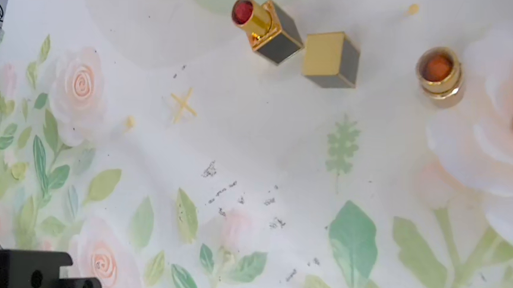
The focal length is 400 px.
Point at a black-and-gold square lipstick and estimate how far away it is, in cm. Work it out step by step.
Position in the image: (263, 21)
Edge pixels: (248, 39), (285, 12)
Span in pixels = √((285 − 248)² + (39 − 12)²) = 46 px
Real span ≈ 2.9 cm
Depth = focal length × real span / span in pixels = 400 × 2.9 / 46 = 25.2 cm
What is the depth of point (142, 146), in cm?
37.1
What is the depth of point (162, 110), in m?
0.355
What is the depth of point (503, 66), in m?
0.215
